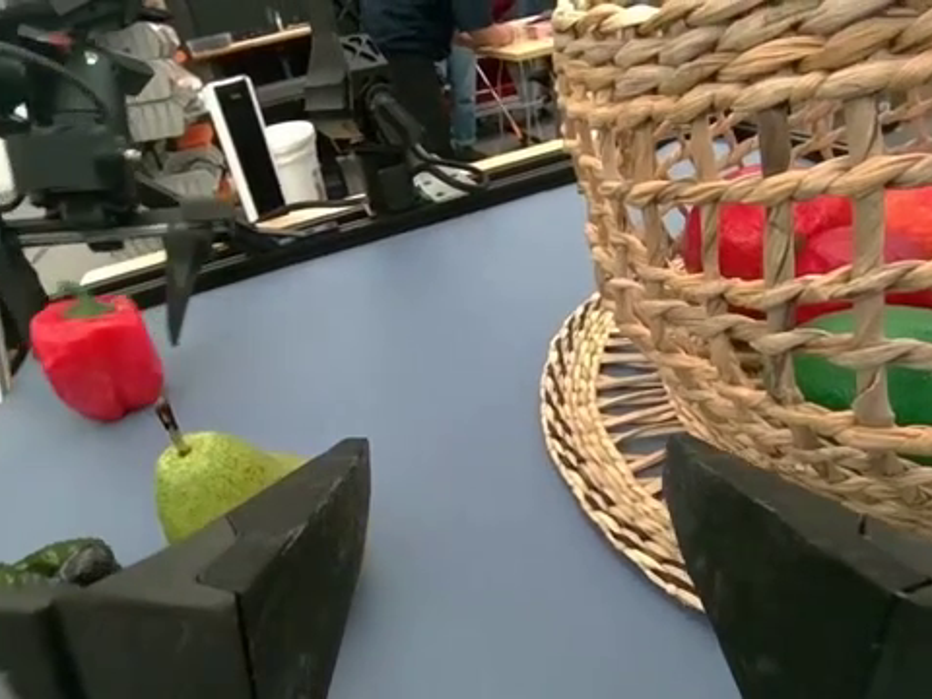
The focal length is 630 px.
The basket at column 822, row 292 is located 4 inches from the end effector's fingertips.
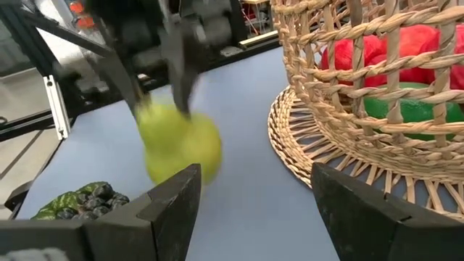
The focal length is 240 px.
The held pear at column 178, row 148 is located 5 inches from the end effector's fingertips.
